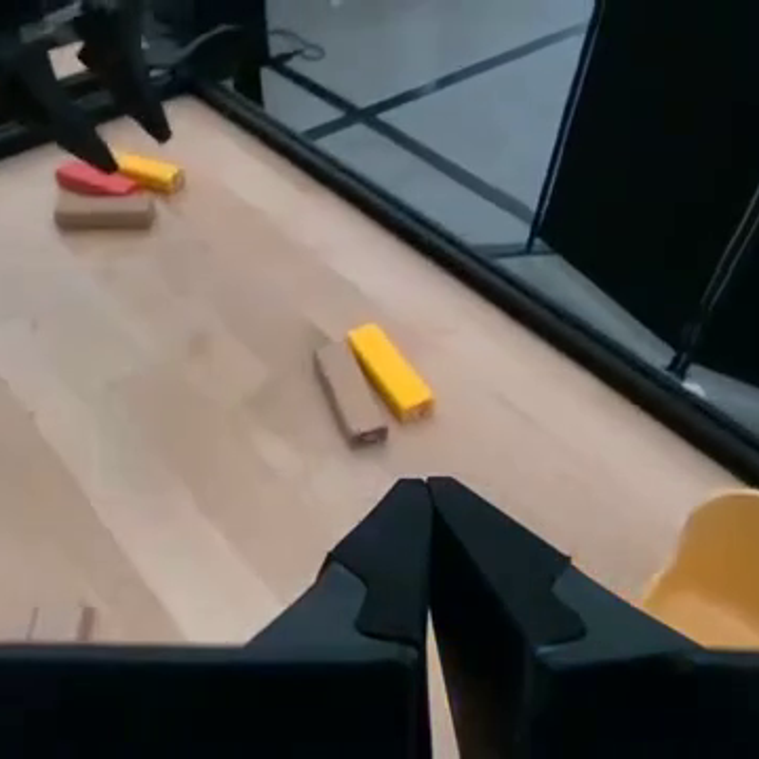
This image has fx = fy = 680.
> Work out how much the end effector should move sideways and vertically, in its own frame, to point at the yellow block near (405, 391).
14 mm to the right, 97 mm down.
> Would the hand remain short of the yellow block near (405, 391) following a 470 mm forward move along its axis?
No.
